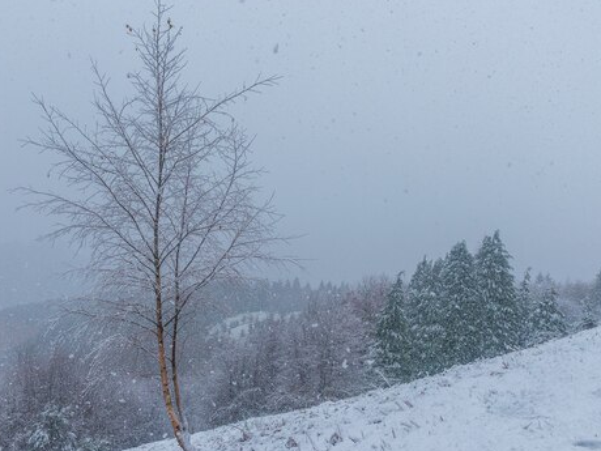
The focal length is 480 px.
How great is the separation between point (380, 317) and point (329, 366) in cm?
657

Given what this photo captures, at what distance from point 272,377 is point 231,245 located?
1672 inches

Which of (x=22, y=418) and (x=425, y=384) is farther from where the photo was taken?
(x=22, y=418)

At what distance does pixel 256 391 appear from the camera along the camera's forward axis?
47010mm

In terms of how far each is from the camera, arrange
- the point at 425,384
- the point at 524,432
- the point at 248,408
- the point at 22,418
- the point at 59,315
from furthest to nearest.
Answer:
the point at 248,408
the point at 22,418
the point at 425,384
the point at 59,315
the point at 524,432

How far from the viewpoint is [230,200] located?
9807mm

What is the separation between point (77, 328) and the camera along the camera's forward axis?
943 cm

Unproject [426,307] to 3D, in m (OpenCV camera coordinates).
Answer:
(11.56, 7.62, 45.27)

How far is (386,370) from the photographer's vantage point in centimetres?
4050

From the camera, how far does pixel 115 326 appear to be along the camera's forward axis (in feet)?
31.5

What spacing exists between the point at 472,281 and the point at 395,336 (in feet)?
27.0

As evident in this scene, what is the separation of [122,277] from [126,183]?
188 cm

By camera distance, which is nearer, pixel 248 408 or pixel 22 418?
pixel 22 418

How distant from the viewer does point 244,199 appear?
32.3 feet

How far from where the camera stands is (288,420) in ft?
42.8

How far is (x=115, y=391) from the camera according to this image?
47.1m

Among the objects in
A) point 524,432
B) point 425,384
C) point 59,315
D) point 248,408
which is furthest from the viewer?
point 248,408

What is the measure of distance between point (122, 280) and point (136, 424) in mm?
46905

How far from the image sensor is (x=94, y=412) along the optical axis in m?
42.4

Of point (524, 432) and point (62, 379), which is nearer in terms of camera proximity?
point (524, 432)

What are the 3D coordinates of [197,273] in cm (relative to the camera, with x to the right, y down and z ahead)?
(-210, 99, 968)

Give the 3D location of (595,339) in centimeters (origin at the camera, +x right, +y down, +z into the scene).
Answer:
(997, 387, 1704)

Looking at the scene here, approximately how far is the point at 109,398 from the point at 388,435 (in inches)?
1731
